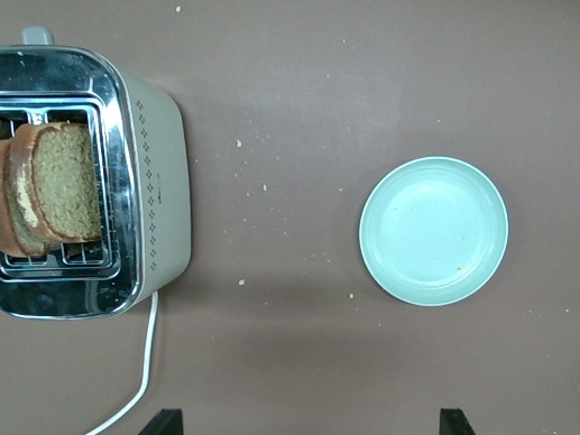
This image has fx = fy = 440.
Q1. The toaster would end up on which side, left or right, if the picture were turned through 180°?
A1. right

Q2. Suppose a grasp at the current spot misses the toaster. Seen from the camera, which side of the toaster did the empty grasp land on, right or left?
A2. right

